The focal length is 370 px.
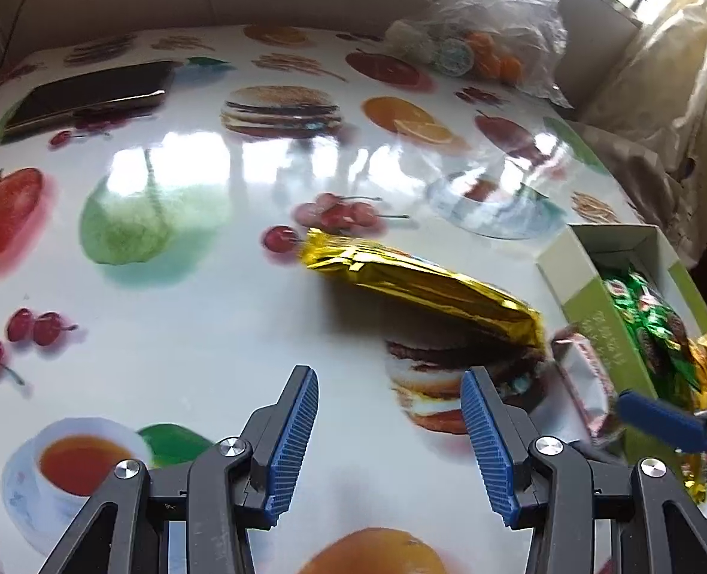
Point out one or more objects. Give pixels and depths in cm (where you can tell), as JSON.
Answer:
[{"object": "small pink-white wrapper", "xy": [586, 384], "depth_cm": 16.0}, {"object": "gold foil snack pack", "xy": [423, 290], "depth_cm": 16.6}, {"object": "clear glass dish", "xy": [484, 202]}, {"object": "dark phone", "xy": [90, 96]}, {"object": "green-and-white box", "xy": [586, 293], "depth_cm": 18.4}]

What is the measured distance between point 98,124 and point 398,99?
0.848 feet

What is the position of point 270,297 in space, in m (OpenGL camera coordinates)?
(-0.038, -0.005, -0.168)

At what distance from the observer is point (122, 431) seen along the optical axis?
119 mm

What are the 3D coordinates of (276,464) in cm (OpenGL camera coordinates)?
(-1.8, -3.9, -7.4)

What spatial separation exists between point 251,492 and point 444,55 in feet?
1.467

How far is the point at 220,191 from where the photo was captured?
197mm

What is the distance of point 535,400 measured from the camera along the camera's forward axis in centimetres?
16.6

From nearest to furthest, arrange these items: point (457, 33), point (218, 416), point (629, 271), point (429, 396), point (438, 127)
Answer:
point (218, 416), point (429, 396), point (629, 271), point (438, 127), point (457, 33)

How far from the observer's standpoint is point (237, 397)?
0.460 feet

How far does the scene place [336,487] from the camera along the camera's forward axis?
12.8 cm

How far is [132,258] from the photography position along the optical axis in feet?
0.529

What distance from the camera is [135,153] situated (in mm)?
200

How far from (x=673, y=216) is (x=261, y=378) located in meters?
0.739

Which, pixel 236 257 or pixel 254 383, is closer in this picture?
pixel 254 383

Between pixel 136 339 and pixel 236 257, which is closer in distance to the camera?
pixel 136 339

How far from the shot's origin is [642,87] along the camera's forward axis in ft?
1.538

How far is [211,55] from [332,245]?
0.273 meters
